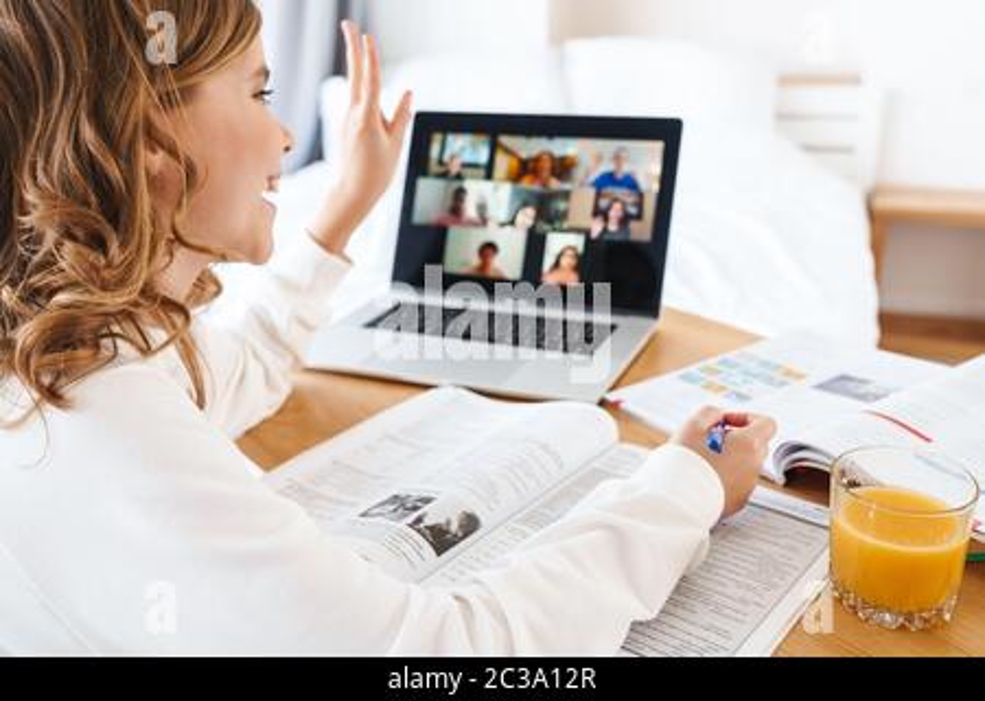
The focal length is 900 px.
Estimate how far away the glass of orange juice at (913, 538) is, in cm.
54.3
